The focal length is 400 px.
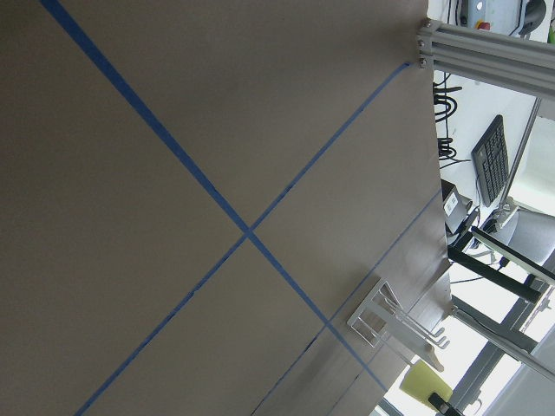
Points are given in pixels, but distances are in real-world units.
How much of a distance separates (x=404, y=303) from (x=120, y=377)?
832mm

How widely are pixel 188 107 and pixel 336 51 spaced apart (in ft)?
0.690

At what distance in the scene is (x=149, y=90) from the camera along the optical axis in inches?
14.10

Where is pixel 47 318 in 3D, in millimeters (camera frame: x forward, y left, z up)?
(393, 225, -106)

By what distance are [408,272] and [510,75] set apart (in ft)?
1.985

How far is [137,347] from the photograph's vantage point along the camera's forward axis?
0.495 meters

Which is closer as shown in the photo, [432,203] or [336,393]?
[432,203]

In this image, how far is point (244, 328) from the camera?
635 millimetres

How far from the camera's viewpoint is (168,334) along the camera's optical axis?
52.3 centimetres

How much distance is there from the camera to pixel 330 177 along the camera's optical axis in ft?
1.986

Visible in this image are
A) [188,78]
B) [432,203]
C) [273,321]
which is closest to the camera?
[188,78]

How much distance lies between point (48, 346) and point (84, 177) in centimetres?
18.7

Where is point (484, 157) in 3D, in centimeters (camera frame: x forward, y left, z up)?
(127.2, -65.1, 16.8)

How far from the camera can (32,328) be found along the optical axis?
0.387m

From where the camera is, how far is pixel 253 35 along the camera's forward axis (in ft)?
1.323

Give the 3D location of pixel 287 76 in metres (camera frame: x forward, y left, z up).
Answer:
(0.457, -0.011, 0.152)

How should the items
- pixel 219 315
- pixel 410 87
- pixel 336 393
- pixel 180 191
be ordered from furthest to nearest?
pixel 336 393, pixel 410 87, pixel 219 315, pixel 180 191

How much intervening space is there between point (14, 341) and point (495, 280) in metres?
1.300

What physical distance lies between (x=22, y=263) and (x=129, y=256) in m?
0.100

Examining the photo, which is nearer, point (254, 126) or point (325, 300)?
point (254, 126)

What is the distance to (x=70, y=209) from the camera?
35.9 centimetres

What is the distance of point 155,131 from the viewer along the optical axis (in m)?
0.380
